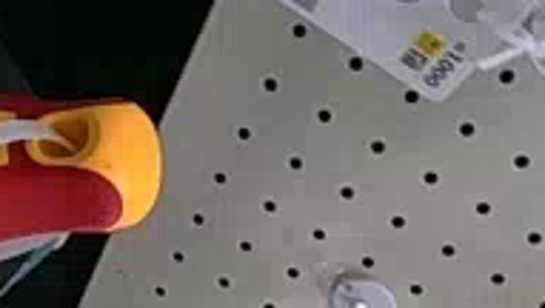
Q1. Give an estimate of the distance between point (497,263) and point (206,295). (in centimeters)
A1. ~15.9 centimeters

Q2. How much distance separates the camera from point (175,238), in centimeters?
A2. ~33.9 centimeters

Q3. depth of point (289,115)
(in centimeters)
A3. ~29.3 centimeters

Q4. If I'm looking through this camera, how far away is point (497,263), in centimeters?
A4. ~29.9 centimeters

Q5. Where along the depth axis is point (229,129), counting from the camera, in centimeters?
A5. ~30.4 centimeters

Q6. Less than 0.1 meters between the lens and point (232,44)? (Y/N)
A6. N

